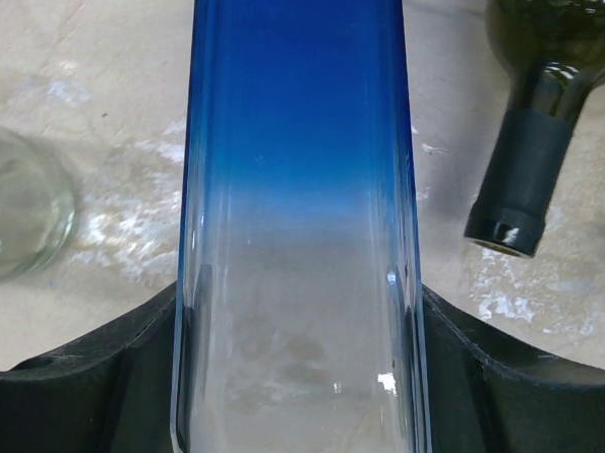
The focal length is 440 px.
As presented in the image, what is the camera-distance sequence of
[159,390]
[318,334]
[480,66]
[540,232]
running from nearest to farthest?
1. [159,390]
2. [318,334]
3. [540,232]
4. [480,66]

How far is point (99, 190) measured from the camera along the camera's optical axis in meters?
0.245

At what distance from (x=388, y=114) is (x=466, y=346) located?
0.077m

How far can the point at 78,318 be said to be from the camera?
244 millimetres

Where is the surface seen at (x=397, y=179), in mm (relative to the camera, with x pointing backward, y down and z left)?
(-136, -15, -29)

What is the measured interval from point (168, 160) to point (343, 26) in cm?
13.9

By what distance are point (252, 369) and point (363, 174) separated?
6.6 centimetres

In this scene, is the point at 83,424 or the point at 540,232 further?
the point at 540,232

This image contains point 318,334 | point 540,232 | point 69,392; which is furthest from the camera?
point 540,232

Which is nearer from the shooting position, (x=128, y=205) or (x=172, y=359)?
(x=172, y=359)

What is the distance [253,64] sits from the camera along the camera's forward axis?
0.136 m

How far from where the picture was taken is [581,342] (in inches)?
9.21

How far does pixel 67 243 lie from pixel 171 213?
61 millimetres

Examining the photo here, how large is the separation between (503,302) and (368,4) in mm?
171

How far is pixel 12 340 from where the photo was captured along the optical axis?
246 millimetres

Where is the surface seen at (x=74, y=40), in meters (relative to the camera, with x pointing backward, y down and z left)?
(-0.247, -0.105, 0.128)

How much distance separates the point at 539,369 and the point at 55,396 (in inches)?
3.03

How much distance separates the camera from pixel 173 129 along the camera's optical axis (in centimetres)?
24.4

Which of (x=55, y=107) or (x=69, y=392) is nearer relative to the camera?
(x=69, y=392)

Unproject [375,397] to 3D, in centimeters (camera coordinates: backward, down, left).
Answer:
(-12.3, 4.8, -2.1)

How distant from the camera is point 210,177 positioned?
0.434 feet

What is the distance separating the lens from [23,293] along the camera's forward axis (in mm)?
246

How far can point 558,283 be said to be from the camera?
0.235 meters
